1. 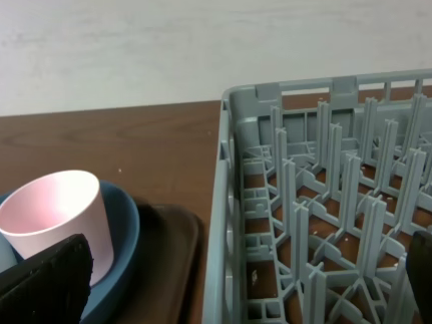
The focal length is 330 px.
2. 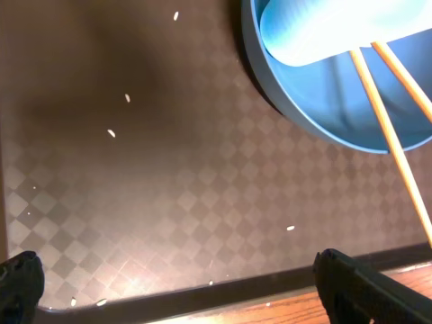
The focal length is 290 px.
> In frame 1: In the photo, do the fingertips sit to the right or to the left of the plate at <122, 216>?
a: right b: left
a
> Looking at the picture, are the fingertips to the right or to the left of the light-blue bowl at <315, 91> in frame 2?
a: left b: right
a
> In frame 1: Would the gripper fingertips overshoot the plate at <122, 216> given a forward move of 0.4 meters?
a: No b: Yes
b
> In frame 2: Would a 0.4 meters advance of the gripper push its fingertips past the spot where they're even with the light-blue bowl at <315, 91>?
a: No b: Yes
b
